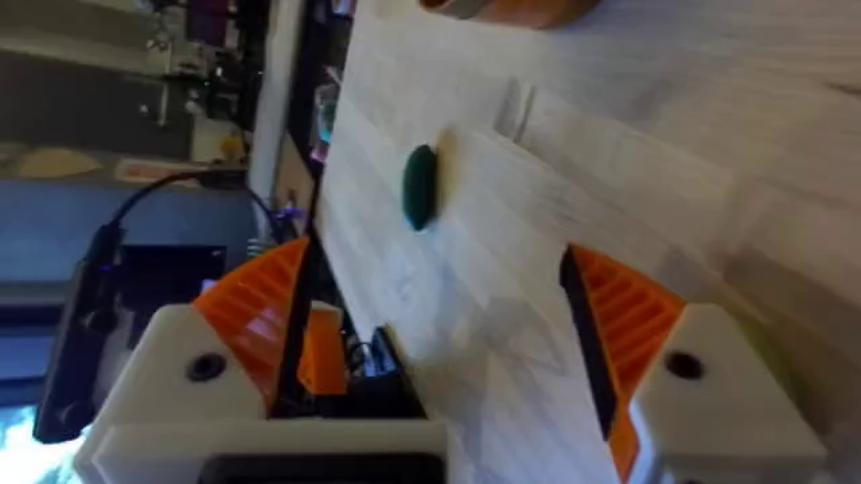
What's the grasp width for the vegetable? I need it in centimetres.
3.5
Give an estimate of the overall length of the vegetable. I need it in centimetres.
8.9
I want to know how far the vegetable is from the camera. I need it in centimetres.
51.4
